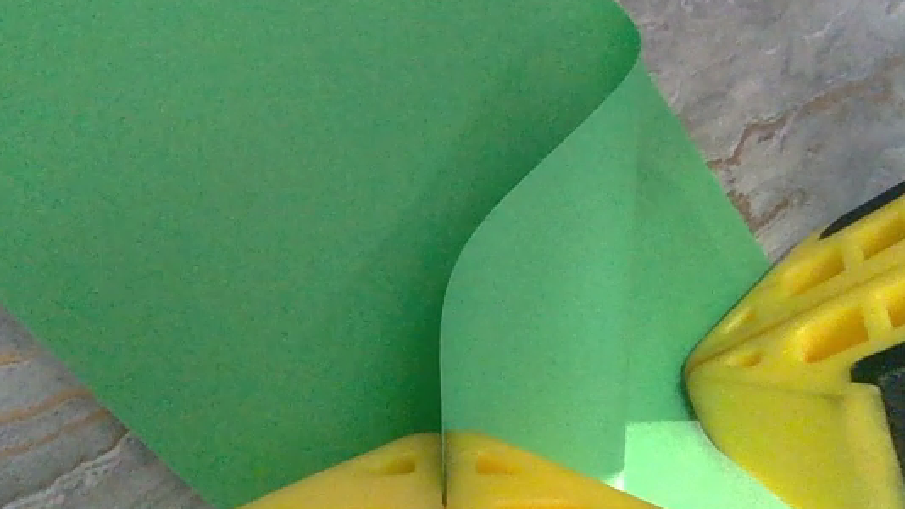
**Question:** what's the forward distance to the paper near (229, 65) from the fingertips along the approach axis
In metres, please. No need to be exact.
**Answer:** 0.02m.

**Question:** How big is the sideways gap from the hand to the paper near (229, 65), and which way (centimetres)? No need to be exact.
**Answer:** Left: 3cm.

